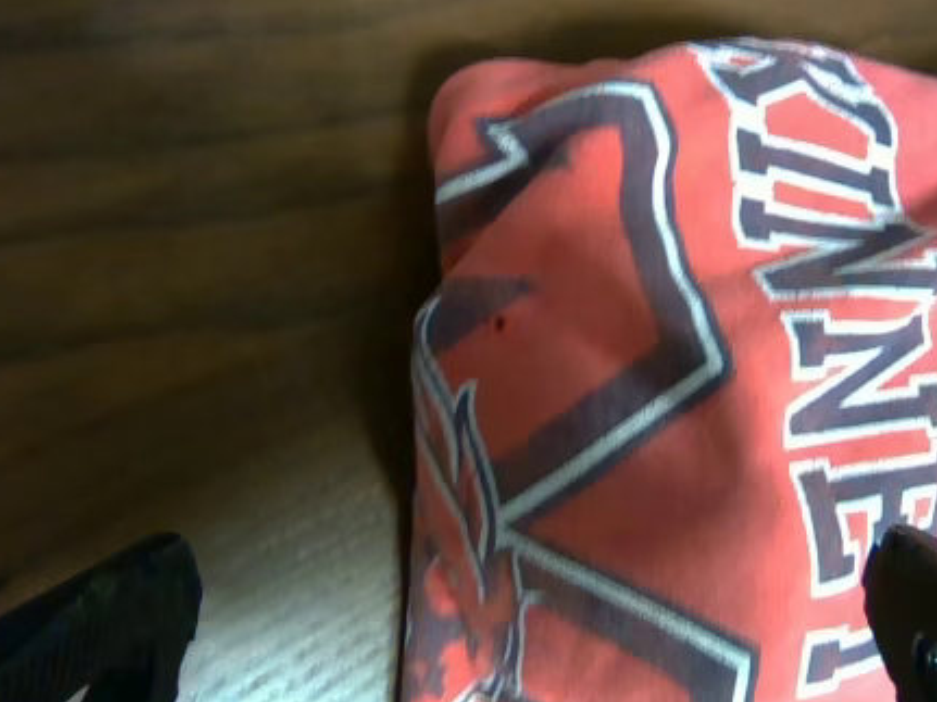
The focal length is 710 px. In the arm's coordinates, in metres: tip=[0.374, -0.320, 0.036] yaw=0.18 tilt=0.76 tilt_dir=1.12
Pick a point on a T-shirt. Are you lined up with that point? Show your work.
T-shirt: at (796, 329)
Spot straight below the gripper: (453, 539)
Error right in the picture: about 0.049 m
Error up in the picture: about 0.035 m
Picture right, in the arm's axes = (cos(yaw), sin(yaw)) = (cos(0.18), sin(0.18)) = (0.984, 0.179)
Picture up, in the arm's axes = (-sin(yaw), cos(yaw)) = (-0.179, 0.984)
Move = error right * picture right + error up * picture up = 0.049 * (0.984, 0.179) + 0.035 * (-0.179, 0.984) = (0.042, 0.043) m
Target = tip + move = (0.374, -0.320) + (0.042, 0.043) = (0.416, -0.277) m
Length of the move = sqrt(0.042^2 + 0.043^2) = 0.060 m
Lined up (within 0.02 m)? 0.060 >= 0.02, so no
